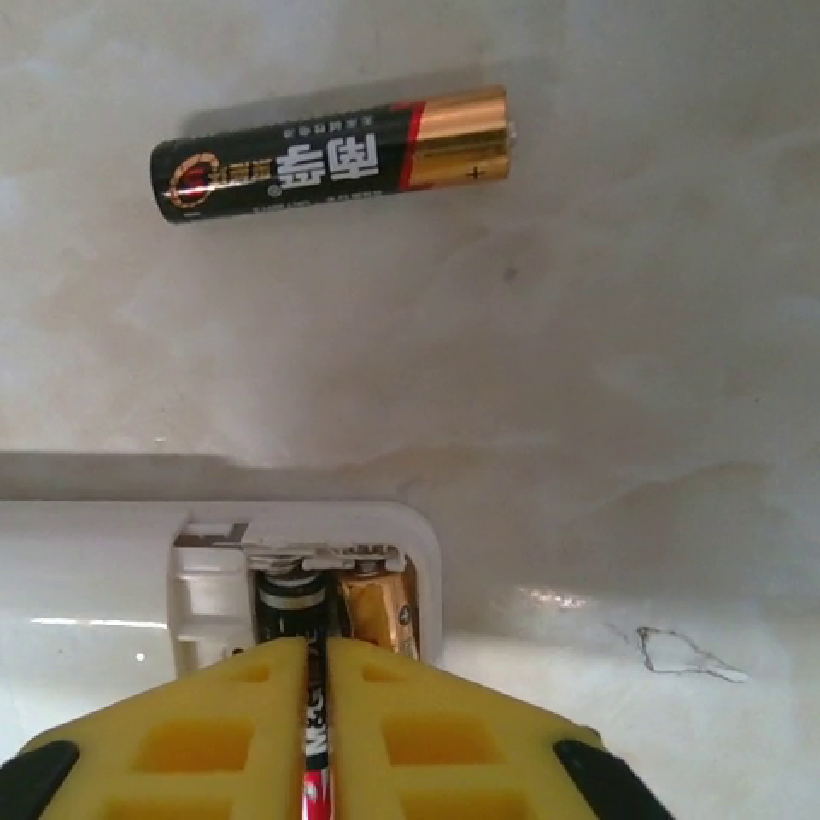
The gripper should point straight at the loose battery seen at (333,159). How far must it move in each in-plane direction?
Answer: 0.002 m right / 0.066 m up
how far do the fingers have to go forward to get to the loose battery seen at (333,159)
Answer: 0.014 m
